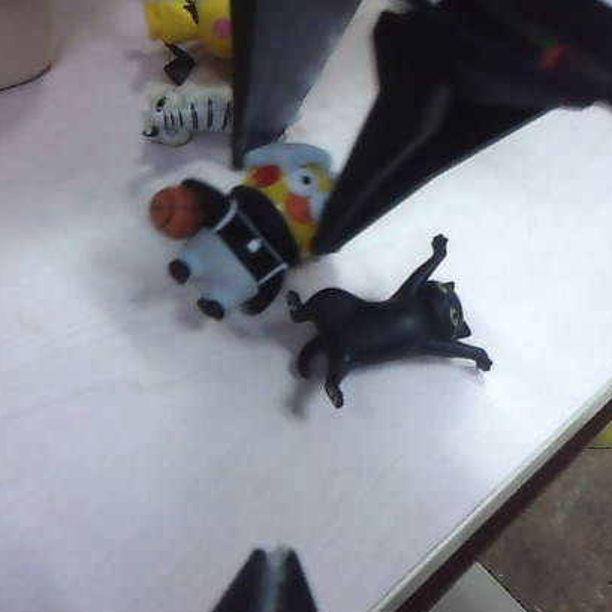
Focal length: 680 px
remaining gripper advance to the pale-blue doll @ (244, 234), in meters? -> 0.117 meters
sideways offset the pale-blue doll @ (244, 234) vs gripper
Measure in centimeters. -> 2.1 centimeters to the left
